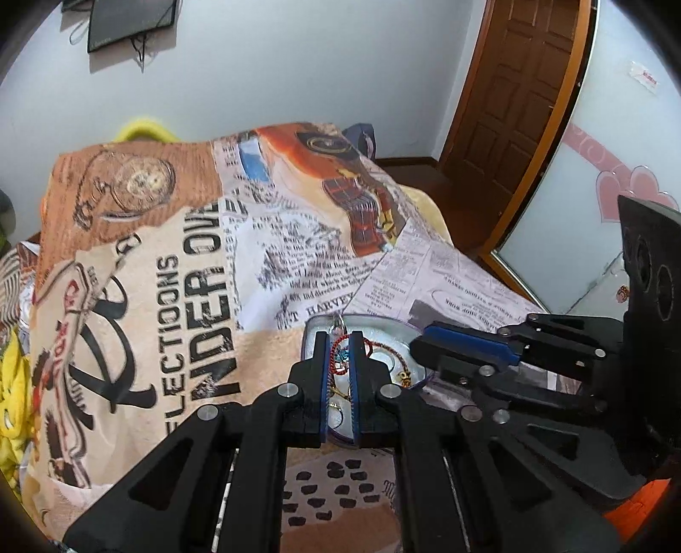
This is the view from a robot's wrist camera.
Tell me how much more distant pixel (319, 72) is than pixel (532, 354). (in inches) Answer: 36.5 inches
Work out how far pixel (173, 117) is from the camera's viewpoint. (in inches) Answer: 33.1 inches
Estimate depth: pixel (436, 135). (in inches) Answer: 71.2 inches
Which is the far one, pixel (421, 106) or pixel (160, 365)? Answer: pixel (421, 106)
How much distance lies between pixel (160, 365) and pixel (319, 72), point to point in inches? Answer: 55.7 inches
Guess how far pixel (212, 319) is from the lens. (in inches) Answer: 7.8 inches
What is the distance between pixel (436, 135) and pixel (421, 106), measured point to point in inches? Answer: 14.1 inches
